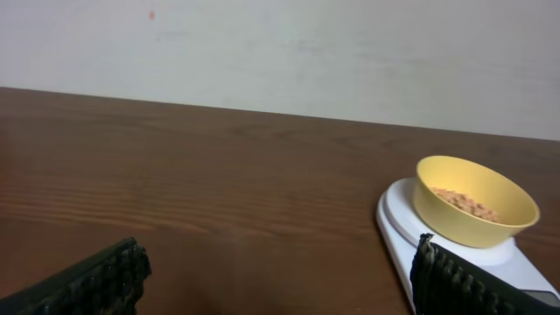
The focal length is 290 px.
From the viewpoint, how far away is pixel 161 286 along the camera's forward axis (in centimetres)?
24.8

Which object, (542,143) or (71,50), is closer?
(71,50)

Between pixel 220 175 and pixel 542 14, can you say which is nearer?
pixel 220 175

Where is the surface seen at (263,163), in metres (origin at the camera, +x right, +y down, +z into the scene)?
(-0.028, 0.008, 0.436)

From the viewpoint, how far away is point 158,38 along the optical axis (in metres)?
0.525

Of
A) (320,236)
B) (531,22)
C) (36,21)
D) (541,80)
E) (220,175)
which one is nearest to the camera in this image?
(320,236)

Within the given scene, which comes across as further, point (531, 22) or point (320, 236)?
point (531, 22)

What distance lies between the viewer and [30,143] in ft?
1.305

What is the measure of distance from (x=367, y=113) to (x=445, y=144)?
0.173 m

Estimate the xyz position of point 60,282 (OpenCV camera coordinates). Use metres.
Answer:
(-0.050, 0.028, 0.064)

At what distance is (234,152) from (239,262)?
0.206 metres

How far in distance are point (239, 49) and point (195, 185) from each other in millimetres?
300

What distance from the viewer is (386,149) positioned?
530 millimetres

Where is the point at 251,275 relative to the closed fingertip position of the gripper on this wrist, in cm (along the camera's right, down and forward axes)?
(-2.8, 7.8, 17.4)

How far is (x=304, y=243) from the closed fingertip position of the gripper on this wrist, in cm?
22.5

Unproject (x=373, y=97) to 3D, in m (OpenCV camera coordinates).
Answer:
(0.195, -0.130, 0.607)

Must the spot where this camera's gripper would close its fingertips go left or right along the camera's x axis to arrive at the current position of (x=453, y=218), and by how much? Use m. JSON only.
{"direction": "right", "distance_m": 0.166}

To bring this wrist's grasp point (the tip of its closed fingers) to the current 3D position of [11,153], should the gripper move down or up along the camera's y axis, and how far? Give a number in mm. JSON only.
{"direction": "up", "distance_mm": 40}

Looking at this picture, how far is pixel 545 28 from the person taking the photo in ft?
1.792

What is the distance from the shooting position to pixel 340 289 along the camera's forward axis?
0.886 feet

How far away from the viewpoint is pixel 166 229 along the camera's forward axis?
302 millimetres

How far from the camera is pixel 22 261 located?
0.250 metres

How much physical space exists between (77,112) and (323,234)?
0.469 metres

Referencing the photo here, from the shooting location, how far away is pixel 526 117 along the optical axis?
25.54 inches

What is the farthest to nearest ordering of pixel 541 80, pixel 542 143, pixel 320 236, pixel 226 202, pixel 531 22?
pixel 542 143, pixel 541 80, pixel 531 22, pixel 226 202, pixel 320 236

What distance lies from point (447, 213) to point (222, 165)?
28.8 centimetres
